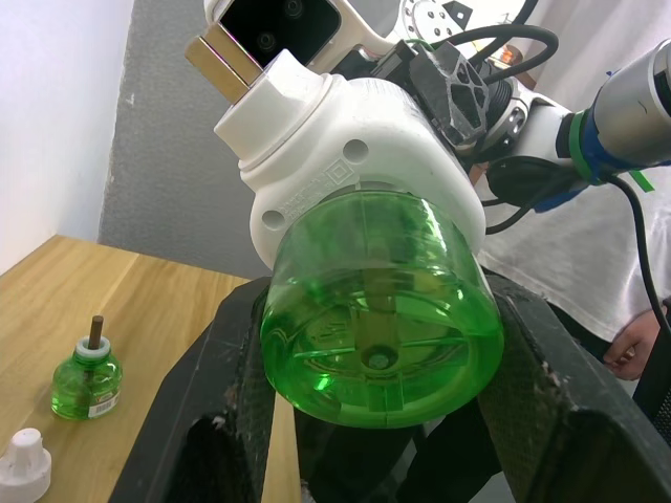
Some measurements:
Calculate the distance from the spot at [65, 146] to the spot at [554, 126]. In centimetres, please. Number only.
48.7
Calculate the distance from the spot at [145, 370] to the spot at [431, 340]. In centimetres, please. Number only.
31.8
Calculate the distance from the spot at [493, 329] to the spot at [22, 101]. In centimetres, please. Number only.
44.4
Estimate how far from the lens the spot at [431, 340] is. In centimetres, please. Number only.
7.0
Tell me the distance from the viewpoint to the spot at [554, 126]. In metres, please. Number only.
0.281
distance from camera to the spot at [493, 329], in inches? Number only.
2.7
